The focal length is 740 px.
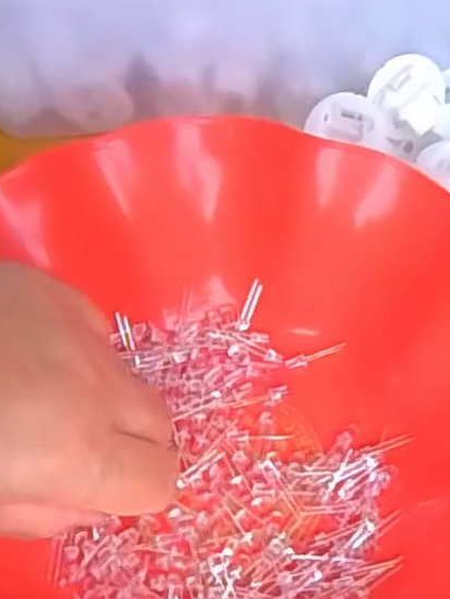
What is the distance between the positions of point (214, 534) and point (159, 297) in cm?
9.7

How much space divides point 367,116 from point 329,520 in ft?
0.539

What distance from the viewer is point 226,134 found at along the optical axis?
0.282m

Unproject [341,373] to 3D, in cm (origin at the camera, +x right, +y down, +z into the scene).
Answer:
(4.6, 3.0, 29.3)

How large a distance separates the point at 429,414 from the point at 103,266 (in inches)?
5.44

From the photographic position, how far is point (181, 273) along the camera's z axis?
0.303 meters

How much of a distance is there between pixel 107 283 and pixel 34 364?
3.70 inches

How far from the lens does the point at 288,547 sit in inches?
10.31

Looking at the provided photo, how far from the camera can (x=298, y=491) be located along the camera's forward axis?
0.891 feet

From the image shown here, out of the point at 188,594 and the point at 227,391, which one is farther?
the point at 227,391

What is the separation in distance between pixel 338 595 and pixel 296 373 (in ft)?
0.289

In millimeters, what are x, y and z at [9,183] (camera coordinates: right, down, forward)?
(-76, -41, 286)

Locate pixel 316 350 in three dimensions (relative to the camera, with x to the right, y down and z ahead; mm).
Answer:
(37, 21, 298)

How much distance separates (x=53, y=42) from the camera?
0.332m

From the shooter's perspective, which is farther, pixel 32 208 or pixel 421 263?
pixel 32 208

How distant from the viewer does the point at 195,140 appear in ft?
0.940

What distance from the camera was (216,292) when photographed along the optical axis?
304 mm

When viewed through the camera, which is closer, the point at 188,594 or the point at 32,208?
the point at 188,594

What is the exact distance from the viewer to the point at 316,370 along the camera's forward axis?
296 mm

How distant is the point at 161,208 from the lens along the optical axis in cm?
29.8

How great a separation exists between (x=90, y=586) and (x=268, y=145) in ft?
0.558
